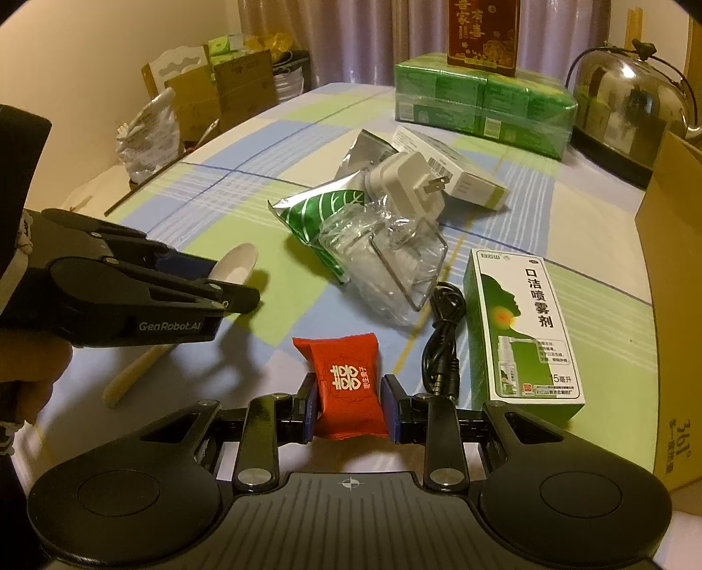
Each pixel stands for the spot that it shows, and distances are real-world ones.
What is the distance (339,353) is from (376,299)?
0.06 metres

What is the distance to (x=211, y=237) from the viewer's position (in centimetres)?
28.2

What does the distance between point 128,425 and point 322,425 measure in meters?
0.14

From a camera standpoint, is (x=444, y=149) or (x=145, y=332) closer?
(x=145, y=332)

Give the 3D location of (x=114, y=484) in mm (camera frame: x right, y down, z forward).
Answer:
(-45, 35, 44)

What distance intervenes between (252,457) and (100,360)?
0.696 ft

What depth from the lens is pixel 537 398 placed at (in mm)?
135

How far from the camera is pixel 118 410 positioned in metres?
0.17

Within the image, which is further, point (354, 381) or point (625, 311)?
point (625, 311)

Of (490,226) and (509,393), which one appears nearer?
(509,393)

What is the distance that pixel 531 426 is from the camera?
7.4 centimetres

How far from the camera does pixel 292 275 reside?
24.2 centimetres

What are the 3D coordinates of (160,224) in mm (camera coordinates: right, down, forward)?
(-204, -86, 309)

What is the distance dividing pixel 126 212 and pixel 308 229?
0.28 m

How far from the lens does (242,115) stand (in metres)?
1.07

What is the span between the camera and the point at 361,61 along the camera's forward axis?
122.4 cm

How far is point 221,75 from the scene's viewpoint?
880 mm
